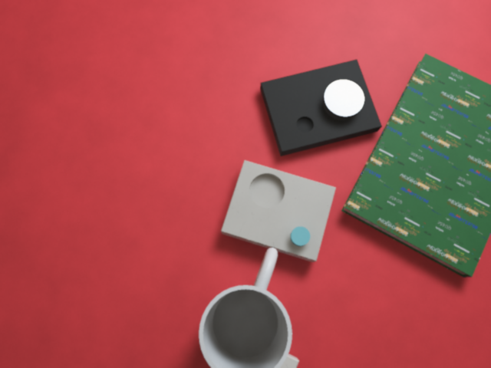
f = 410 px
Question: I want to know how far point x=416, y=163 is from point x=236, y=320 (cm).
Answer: Approximately 24 centimetres.

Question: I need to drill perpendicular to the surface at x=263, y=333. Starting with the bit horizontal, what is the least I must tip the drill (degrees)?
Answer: Approximately 90 deg.

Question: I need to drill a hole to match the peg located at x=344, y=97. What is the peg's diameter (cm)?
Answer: Approximately 4 centimetres.

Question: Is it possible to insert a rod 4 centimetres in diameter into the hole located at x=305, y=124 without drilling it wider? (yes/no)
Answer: No.

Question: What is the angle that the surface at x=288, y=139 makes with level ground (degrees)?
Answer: Approximately 0 deg.

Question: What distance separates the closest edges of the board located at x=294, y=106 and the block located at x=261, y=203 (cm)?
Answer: Approximately 2 centimetres.

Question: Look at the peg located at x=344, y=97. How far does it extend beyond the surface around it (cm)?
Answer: Approximately 1 centimetre.

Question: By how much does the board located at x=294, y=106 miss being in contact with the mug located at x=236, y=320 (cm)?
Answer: Approximately 11 centimetres.

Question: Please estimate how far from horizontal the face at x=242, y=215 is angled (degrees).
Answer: Approximately 0 deg.

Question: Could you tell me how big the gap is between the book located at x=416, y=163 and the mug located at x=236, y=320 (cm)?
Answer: Approximately 9 centimetres.

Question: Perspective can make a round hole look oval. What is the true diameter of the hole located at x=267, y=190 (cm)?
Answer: Approximately 4 centimetres.

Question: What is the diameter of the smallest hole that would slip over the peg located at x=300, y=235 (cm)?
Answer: Approximately 2 centimetres.

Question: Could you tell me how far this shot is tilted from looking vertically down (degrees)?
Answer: Approximately 14 deg.

